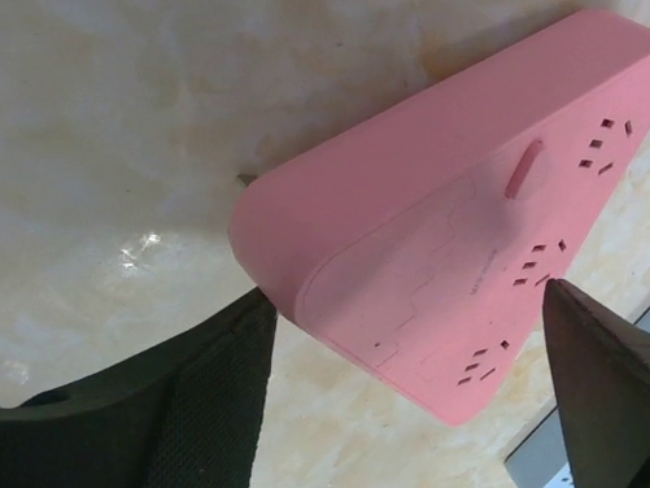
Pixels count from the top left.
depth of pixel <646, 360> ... 85 mm
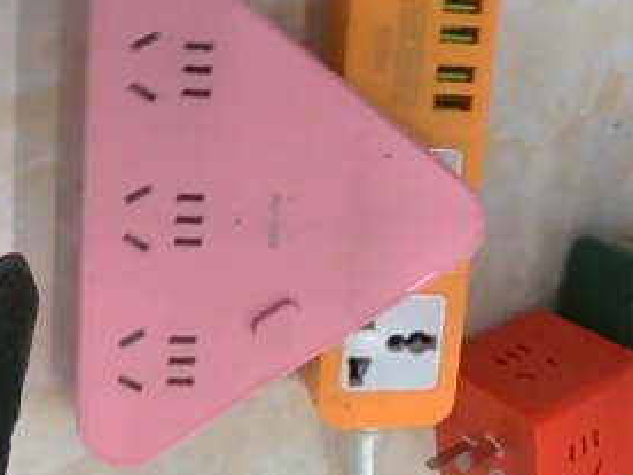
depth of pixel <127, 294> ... 280 mm
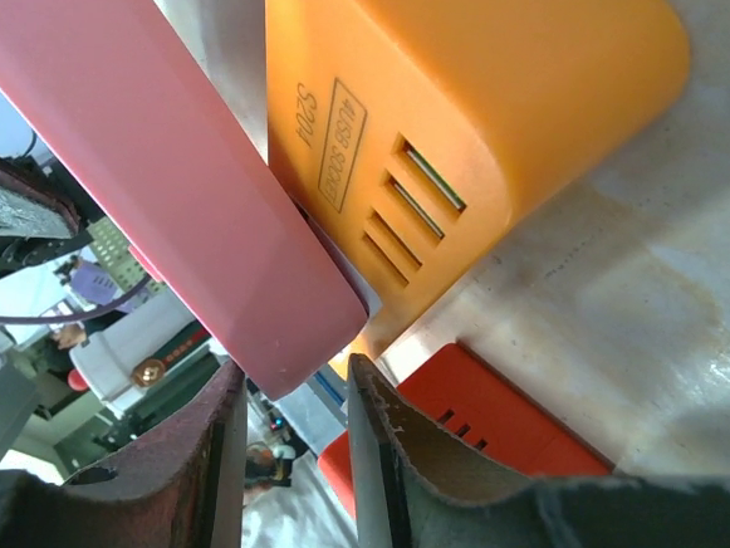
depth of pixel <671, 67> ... 69 mm
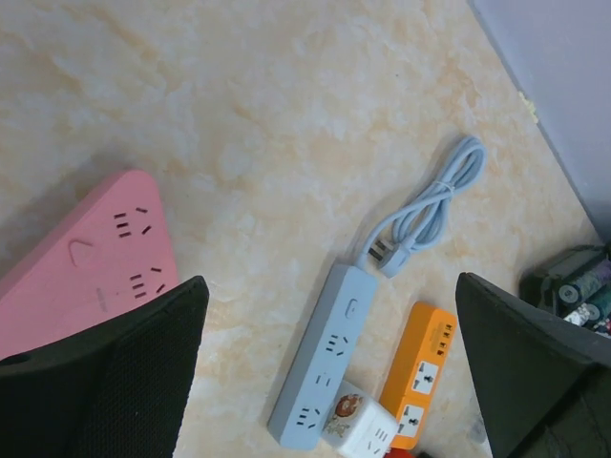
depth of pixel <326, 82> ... 389 mm
